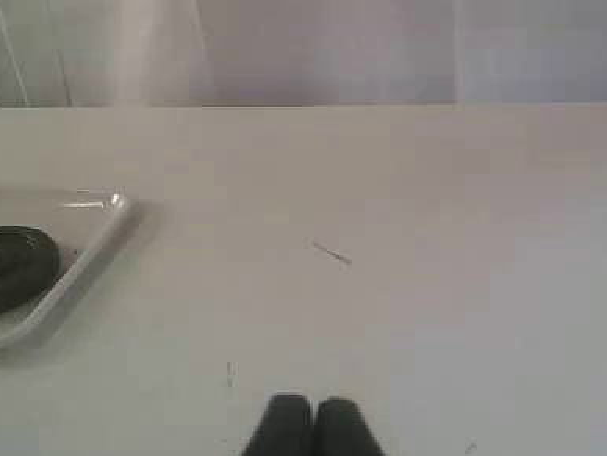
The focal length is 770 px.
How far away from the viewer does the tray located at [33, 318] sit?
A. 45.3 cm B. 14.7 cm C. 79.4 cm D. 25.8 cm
A
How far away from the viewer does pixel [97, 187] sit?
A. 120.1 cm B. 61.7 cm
B
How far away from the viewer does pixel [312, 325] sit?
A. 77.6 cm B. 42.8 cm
B
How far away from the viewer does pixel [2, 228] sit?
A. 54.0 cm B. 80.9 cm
A
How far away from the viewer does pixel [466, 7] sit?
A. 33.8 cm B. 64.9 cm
B
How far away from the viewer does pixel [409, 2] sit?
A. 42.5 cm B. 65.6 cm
B
